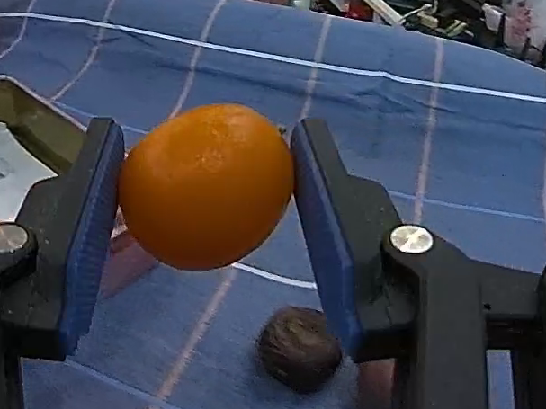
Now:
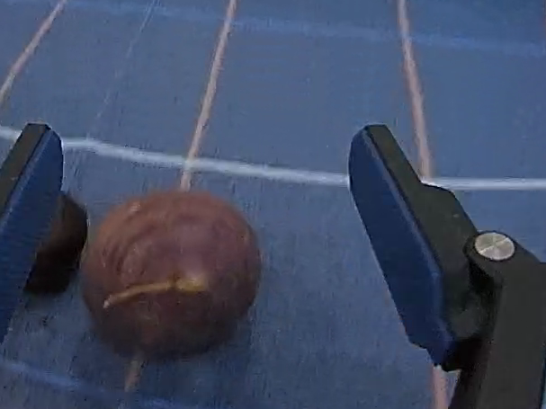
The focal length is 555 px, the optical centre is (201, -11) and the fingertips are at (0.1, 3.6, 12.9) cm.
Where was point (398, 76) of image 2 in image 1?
[542, 250]
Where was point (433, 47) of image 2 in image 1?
out of view
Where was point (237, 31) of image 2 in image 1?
[427, 207]
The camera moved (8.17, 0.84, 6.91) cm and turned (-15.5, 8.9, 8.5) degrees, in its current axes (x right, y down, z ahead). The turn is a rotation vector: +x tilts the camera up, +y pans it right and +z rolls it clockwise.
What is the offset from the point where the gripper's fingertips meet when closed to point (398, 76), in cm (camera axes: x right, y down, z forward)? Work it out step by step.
In image 1: (542, 250)
Lens distortion: too large to triangulate
Estimated depth: about 23.6 cm
Right of the camera: about 8.8 cm
Down from the camera: about 3.9 cm
Offset = (right, down, depth) - fingertips = (8.8, 3.9, 23.6) - (0.1, 3.6, 12.9) = (8.7, 0.3, 10.7) cm
If I closed now, would that point be between the fingertips? no
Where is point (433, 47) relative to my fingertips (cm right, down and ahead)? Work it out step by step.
In image 1: out of view, so can't triangulate
Estimated depth: about 25.3 cm
Right of the camera: about 11.3 cm
Down from the camera: about 2.8 cm
Offset = (right, down, depth) - fingertips = (11.3, 2.8, 25.3) - (0.1, 3.6, 12.9) = (11.2, -0.8, 12.4) cm
If I closed now, would that point be between the fingertips? no
